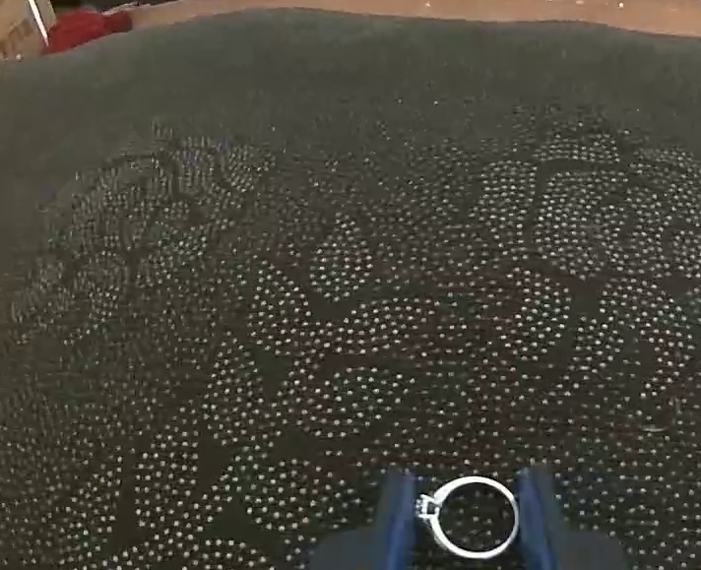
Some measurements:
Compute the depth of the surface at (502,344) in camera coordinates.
approx. 5.5 inches

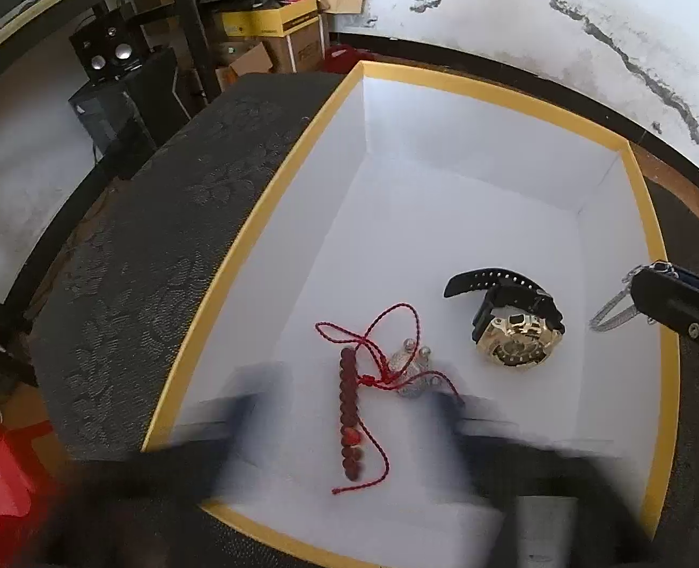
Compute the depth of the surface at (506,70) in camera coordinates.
approx. 44.4 inches

